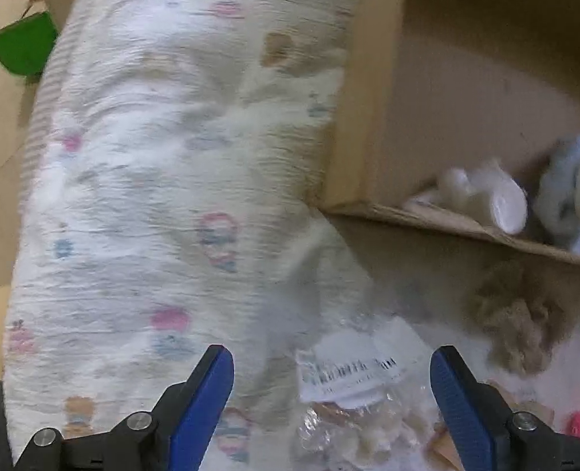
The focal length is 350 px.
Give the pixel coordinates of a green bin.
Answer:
(21, 44)

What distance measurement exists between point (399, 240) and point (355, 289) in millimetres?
36

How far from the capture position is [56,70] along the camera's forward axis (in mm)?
214

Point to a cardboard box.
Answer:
(376, 56)

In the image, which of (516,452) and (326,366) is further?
(326,366)

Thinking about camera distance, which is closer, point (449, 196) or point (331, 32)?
point (449, 196)

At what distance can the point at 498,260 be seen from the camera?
6.99 inches

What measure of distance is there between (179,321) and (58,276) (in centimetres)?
6.9

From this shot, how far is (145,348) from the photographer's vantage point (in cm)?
15.8

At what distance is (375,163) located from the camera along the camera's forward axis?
0.091 metres

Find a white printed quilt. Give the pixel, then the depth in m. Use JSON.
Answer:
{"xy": [153, 187], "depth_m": 0.169}

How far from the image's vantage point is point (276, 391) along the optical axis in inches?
6.04

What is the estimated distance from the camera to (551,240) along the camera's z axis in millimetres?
180

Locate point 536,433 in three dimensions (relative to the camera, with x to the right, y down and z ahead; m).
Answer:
(0.055, 0.045, 0.057)

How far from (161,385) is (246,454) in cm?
5.3

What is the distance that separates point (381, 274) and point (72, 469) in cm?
15.1

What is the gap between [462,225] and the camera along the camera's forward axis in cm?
9.6

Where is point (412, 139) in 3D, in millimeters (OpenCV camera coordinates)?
(69, -56, 190)

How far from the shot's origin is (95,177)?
0.164m

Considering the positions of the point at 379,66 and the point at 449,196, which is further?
the point at 449,196

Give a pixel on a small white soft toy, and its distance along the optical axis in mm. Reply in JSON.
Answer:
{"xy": [485, 196], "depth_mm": 138}
